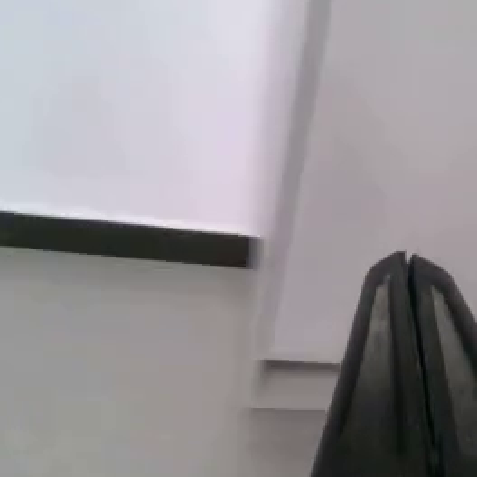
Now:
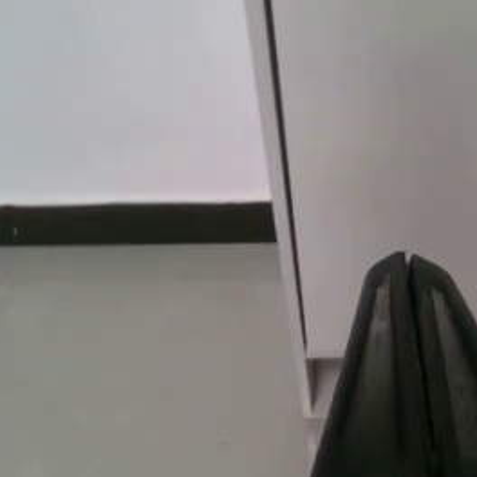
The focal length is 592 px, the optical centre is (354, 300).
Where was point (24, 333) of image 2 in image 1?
[18, 322]
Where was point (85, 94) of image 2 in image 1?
[107, 140]
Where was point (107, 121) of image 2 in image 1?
[118, 161]
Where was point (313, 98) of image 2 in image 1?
[322, 203]
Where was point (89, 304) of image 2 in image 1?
[76, 303]
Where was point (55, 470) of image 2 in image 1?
[49, 436]
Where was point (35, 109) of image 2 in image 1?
[61, 144]
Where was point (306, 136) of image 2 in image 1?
[312, 222]
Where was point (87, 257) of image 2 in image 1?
[73, 263]
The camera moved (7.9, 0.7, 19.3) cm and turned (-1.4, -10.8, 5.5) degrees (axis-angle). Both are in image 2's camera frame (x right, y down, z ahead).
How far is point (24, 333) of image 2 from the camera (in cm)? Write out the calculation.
Match in image 1: (18, 322)
Lens distortion: small
Without the rotation = (18, 322) rotated by (1.4, 10.8, -5.5) degrees = (155, 331)
Shift in x = 155 - 24 = 131 px
Pixels from centre = 155 - 354 = -199 px
Depth = (focal length * move right - pixels from centre * move ahead) / shift = (592 * 7.9 - (-199) * 19.3) / 131 = (4676.8 - (-3840.7)) / 131 = 8517.5 / 131 = 65.0 cm
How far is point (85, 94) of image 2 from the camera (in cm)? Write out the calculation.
Match in image 1: (107, 140)
Lens distortion: small
Without the rotation = (107, 140) rotated by (1.4, 10.8, -5.5) degrees = (215, 152)
Shift in x = 215 - 85 = 130 px
Pixels from centre = 215 - 354 = -139 px
Depth = (focal length * move right - pixels from centre * move ahead) / shift = (592 * 7.9 - (-139) * 19.3) / 130 = (4676.8 - (-2682.7)) / 130 = 7359.5 / 130 = 56.6 cm
